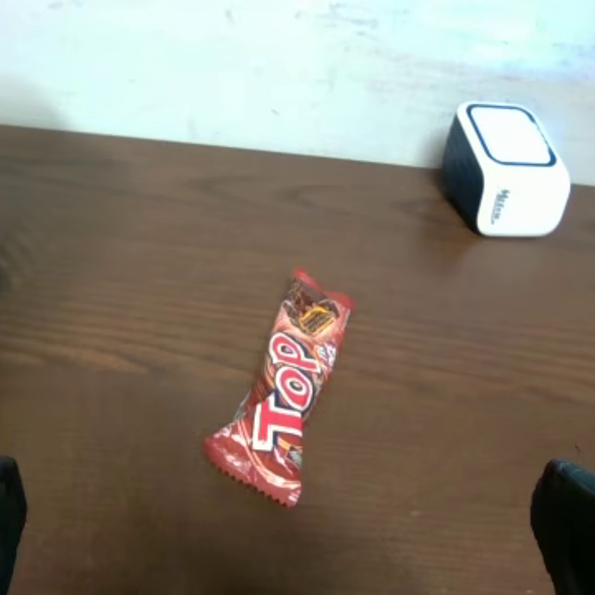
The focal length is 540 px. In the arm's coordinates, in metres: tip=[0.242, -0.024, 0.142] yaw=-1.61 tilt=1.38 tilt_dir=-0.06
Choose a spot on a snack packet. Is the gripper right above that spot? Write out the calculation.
Snack packet: pixel (255, 448)
Spot straight below the gripper: below the image
Gap right in the image ≈ 0.007 m
Gap up in the image ≈ 0.112 m
Image right, in the arm's axes = (cos(yaw), sin(yaw)) = (cos(-1.61), sin(-1.61)) = (-0.039, -0.999)
Image up, in the arm's axes = (-sin(yaw), cos(yaw)) = (0.999, -0.039)
Move = gap right * image right + gap up * image up = 0.007 * (-0.039, -0.999) + 0.112 * (0.999, -0.039) = (0.112, -0.011) m
Target = tip + move = (0.242, -0.024) + (0.112, -0.011) = (0.354, -0.035) m
Length of the move = sqrt(0.112^2 + (-0.011)^2) = 0.113 m
Lined up (within 0.02 m)? 0.113 >= 0.02, so no
